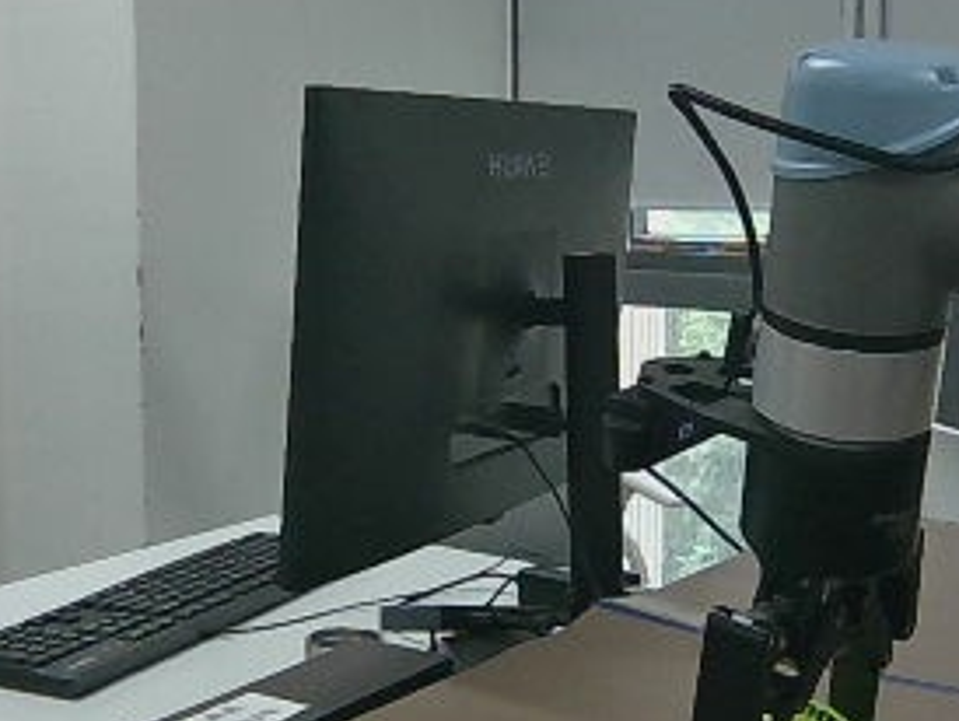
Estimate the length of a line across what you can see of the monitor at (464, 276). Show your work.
Physical span ≈ 31.5 cm
Opposite edges: (450, 537), (474, 100)
Span in the image = sqrt((474 - 450)^2 + (537 - 100)^2) = 438 px
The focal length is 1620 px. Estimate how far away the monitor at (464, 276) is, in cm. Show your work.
Depth = focal length * physical span / span in the image = 1620 * 31.5 / 438 = 116.5 cm
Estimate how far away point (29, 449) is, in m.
2.394
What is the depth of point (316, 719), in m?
0.970
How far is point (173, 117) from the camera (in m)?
2.268
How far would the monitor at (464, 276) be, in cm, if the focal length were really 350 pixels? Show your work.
Depth = focal length * physical span / span in the image = 350 * 31.5 / 438 = 25.2 cm
